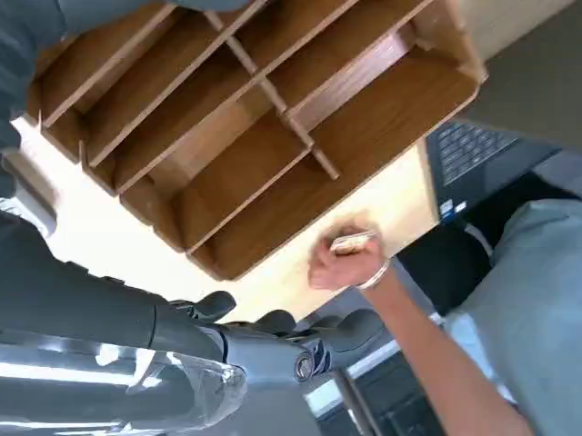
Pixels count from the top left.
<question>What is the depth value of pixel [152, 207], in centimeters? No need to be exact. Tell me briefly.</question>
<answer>The estimated depth of pixel [152, 207] from the camera is 24 centimeters.</answer>
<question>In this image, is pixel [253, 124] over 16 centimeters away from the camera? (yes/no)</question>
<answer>yes</answer>
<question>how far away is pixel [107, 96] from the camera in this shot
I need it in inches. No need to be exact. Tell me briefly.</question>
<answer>Pixel [107, 96] appears at a camera distance of 9 inches.</answer>
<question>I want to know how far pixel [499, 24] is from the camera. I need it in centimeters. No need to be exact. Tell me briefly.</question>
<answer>The camera is separated from pixel [499, 24] by 38 centimeters.</answer>
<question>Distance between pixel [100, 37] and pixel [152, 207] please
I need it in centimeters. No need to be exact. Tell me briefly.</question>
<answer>Pixel [100, 37] and pixel [152, 207] are 10 centimeters apart.</answer>
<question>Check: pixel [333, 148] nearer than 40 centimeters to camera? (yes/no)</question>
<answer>yes</answer>
